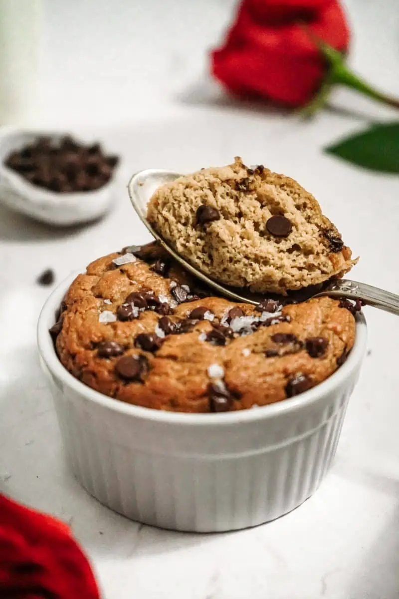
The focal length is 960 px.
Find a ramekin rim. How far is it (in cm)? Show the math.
Position in the image: (188, 417)
Edges: (44, 362), (338, 386)
Apparent span = sqrt((338 - 44)**2 + (386 - 362)**2) = 295 px
Real span ~ 8.4 cm
Distance = focal length * real span / apparent span = 960 * 8.4 / 295 = 27.3 cm
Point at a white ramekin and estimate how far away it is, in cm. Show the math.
Position in the image: (198, 447)
Edges: (62, 435), (332, 458)
Apparent span = sqrt((332 - 62)**2 + (458 - 435)**2) = 271 px
Real span ~ 7.9 cm
Distance = focal length * real span / apparent span = 960 * 7.9 / 271 = 28.0 cm
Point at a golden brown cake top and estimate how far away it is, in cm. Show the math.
Position in the image: (191, 337)
Edges: (60, 320), (344, 356)
Apparent span = sqrt((344 - 60)**2 + (356 - 320)**2) = 286 px
Real span ~ 8.5 cm
Distance = focal length * real span / apparent span = 960 * 8.5 / 286 = 28.5 cm
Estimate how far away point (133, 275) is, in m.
0.310
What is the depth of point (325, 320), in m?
0.291
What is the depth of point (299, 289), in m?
0.306
